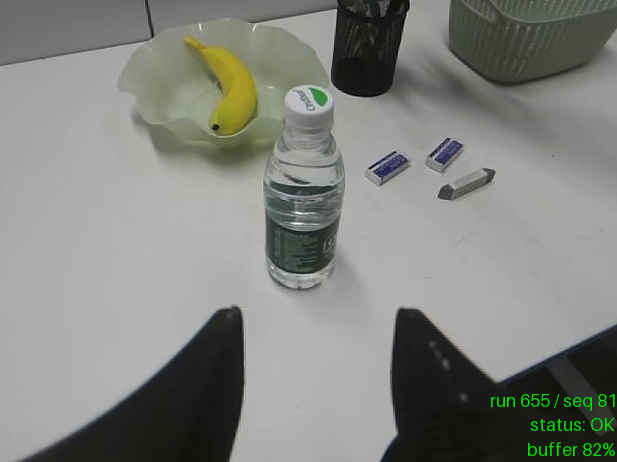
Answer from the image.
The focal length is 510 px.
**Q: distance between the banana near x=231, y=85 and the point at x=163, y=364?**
roughly 30.8 cm

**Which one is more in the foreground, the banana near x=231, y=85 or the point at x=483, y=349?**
the point at x=483, y=349

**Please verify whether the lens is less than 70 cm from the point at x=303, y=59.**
yes

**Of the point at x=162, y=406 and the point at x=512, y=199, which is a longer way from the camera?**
the point at x=512, y=199

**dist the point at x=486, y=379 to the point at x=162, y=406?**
roughly 5.3 cm

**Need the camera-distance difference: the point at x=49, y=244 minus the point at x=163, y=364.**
roughly 6.4 cm

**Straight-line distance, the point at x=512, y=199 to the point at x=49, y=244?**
roughly 43.1 cm

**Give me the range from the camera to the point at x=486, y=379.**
roughly 8.8 cm

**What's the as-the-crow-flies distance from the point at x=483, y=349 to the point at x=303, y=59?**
roughly 36.7 cm

